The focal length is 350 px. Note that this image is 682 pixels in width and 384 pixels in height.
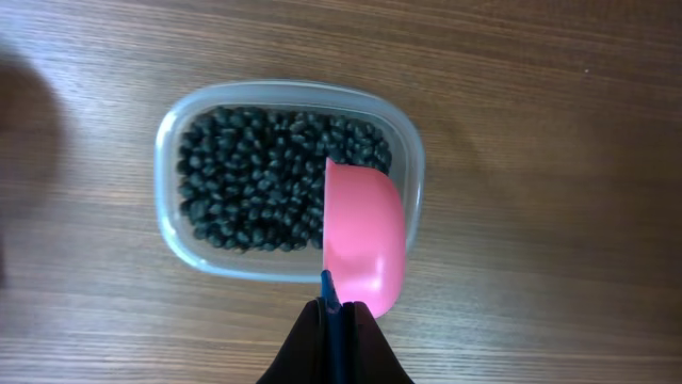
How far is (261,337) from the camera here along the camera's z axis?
0.311m

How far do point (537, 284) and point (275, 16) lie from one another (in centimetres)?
31.8

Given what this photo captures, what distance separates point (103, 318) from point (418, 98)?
32.6 centimetres

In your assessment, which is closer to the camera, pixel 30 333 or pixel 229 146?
pixel 229 146

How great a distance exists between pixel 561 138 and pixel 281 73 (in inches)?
9.18

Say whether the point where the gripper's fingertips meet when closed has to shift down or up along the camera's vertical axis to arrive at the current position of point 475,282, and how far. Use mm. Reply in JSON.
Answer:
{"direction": "down", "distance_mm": 47}

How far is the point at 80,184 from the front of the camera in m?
0.273

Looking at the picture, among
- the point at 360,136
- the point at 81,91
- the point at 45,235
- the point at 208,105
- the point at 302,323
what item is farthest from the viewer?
the point at 45,235

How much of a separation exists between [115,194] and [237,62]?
14.4 cm

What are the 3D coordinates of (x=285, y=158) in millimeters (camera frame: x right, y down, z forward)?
(-35, -22, 231)

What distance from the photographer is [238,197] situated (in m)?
0.231

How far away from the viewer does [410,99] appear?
27.1 cm

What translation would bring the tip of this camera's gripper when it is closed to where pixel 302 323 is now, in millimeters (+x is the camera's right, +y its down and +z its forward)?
(-8, -5, -18)

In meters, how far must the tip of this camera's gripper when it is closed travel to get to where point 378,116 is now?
0.139

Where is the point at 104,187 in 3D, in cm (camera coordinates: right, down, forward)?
(-18.6, -0.3, 27.4)

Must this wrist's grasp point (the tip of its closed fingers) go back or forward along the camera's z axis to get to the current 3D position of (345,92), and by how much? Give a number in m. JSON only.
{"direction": "forward", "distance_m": 0.104}

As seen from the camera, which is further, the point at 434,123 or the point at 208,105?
the point at 434,123

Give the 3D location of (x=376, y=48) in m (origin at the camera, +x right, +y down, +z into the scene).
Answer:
(0.030, -0.108, 0.262)

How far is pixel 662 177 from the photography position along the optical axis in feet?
0.973

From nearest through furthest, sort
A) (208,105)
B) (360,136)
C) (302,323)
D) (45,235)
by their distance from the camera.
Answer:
(302,323), (208,105), (360,136), (45,235)

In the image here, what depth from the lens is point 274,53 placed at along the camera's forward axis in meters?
0.259

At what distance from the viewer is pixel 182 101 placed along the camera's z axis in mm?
193

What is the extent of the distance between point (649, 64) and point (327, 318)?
344 millimetres

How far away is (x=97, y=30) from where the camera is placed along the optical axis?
9.80 inches

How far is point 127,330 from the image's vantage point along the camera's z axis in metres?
0.303

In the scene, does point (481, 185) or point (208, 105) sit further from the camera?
point (481, 185)

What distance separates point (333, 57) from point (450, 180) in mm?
137
